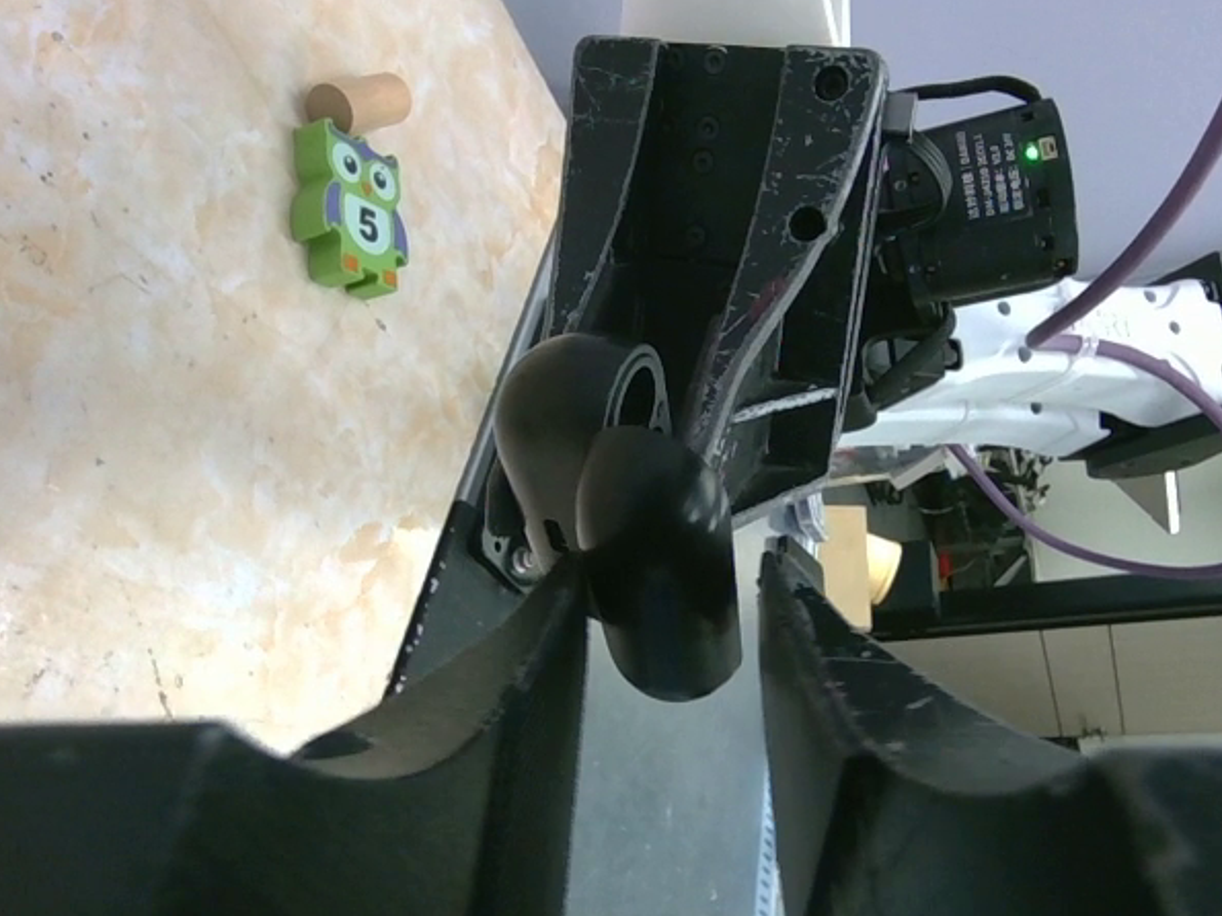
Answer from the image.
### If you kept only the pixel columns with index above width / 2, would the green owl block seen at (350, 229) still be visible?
no

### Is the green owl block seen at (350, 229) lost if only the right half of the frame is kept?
yes

